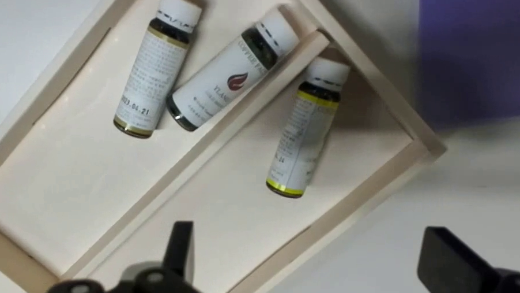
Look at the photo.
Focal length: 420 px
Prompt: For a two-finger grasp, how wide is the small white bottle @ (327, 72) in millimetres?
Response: 22 mm

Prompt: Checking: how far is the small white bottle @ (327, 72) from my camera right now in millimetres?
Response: 218 mm

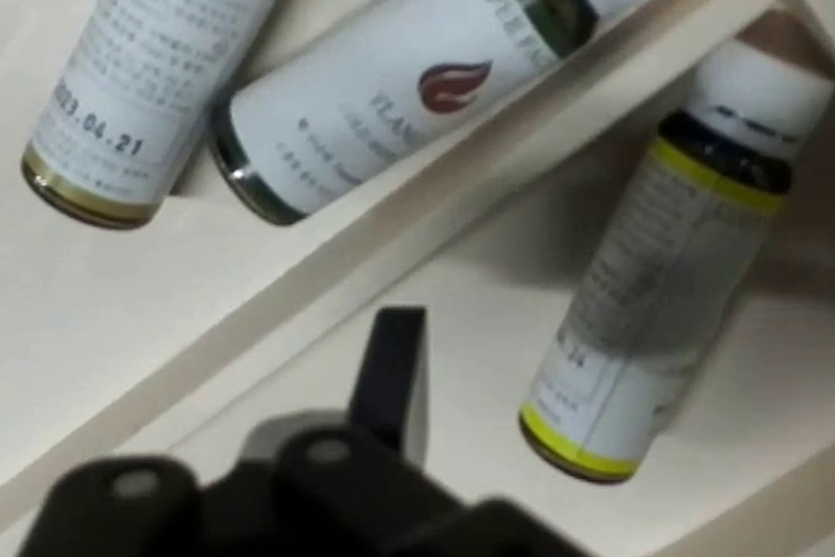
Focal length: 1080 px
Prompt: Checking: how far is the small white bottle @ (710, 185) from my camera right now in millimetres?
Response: 168 mm

